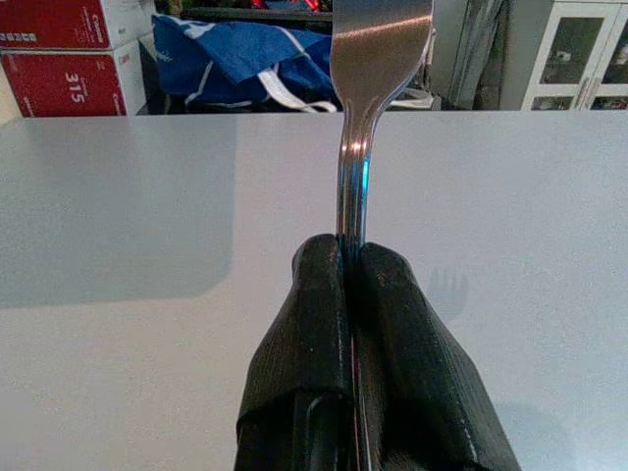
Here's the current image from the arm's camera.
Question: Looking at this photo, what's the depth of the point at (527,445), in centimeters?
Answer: 21.7 centimeters.

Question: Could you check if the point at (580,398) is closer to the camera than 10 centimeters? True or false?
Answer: False.

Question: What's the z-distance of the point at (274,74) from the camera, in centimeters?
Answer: 72.9 centimeters.

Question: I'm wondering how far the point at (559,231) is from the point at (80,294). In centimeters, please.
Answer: 42.7 centimeters.

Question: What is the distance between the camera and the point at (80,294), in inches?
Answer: 11.5 inches.

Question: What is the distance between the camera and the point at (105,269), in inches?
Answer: 12.5 inches.

